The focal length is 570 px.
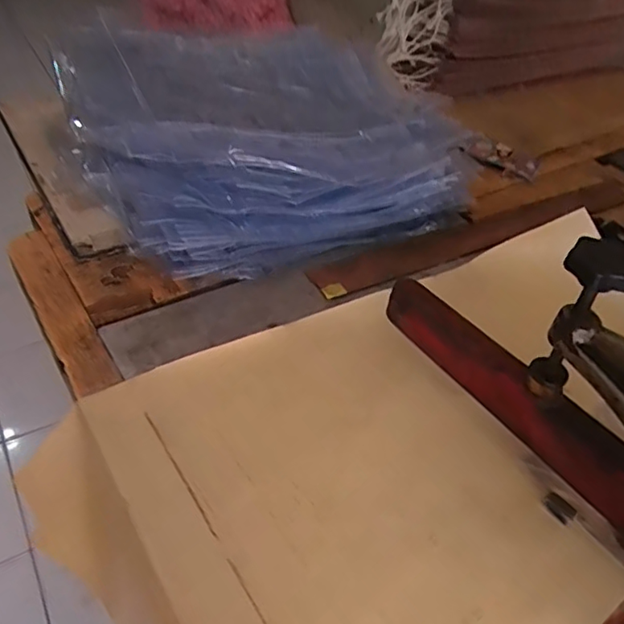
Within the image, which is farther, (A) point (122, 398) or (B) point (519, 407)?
(A) point (122, 398)

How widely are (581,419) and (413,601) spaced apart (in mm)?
142

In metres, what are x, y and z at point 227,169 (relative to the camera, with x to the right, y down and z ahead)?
(-0.073, -0.123, 0.486)

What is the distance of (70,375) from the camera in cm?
41.7

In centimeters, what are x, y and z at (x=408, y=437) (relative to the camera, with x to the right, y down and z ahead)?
(6.8, 8.8, 39.7)

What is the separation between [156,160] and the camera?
0.452 m

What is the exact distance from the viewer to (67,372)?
0.416 m

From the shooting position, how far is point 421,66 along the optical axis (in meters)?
0.891

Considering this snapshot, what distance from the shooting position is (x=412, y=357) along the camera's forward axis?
45.1cm

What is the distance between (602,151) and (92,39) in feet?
2.335

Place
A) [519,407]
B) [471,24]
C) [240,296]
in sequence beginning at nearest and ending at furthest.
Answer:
1. [519,407]
2. [240,296]
3. [471,24]

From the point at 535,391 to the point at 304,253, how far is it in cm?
25.8

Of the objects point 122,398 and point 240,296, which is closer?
point 122,398

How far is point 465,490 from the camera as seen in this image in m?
0.368

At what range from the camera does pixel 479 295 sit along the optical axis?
540mm

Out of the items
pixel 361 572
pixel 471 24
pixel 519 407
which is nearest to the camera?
pixel 361 572

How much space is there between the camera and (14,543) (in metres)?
1.286

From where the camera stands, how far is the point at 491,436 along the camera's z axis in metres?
0.402

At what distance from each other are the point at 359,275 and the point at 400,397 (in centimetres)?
15.1

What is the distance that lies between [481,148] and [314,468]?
557 millimetres

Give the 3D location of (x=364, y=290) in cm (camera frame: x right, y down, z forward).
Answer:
(4.8, -1.9, 51.5)

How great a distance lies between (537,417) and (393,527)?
11.1 cm

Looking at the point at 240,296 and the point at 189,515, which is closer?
the point at 189,515
